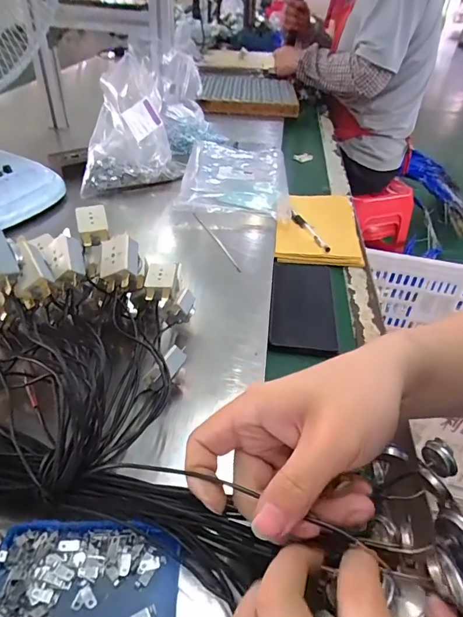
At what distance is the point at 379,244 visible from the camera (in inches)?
63.43

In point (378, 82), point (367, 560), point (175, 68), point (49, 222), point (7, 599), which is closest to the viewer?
point (367, 560)

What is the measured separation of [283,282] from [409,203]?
1215 mm

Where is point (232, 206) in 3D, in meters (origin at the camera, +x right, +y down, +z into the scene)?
(0.001, -0.171, 0.673)

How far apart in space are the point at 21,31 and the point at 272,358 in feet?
1.99

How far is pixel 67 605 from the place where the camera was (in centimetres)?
24.4

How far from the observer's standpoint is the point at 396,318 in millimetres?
1017

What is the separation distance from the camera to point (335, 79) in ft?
3.96

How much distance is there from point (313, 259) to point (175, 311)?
0.27m

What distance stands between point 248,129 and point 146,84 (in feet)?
1.20

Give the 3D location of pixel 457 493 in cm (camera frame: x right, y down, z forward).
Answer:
(45.8, 37.4, 81.7)

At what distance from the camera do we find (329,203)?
719mm

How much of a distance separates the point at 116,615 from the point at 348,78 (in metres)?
1.35

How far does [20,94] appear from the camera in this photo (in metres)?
0.88

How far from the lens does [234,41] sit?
2.08 metres

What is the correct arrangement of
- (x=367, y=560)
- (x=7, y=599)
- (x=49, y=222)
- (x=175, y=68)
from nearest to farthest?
(x=367, y=560) < (x=7, y=599) < (x=49, y=222) < (x=175, y=68)

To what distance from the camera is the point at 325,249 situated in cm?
59.3

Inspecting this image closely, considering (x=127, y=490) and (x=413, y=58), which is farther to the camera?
(x=413, y=58)

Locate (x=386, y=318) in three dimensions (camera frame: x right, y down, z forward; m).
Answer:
(0.401, 0.025, 1.040)

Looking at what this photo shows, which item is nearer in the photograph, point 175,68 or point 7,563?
point 7,563

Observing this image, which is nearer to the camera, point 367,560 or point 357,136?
point 367,560

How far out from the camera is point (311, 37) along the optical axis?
4.311ft

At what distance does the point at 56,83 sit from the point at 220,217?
1.924 feet
